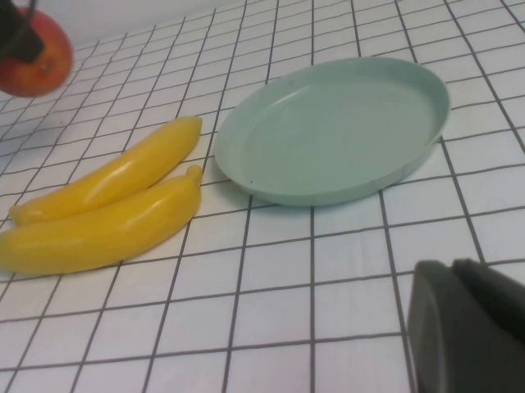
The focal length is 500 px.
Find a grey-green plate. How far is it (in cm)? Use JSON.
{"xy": [334, 131], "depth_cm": 40.7}
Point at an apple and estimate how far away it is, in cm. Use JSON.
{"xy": [22, 79], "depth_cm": 39.9}
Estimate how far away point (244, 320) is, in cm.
30.2
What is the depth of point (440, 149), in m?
0.357
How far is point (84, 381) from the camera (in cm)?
30.5
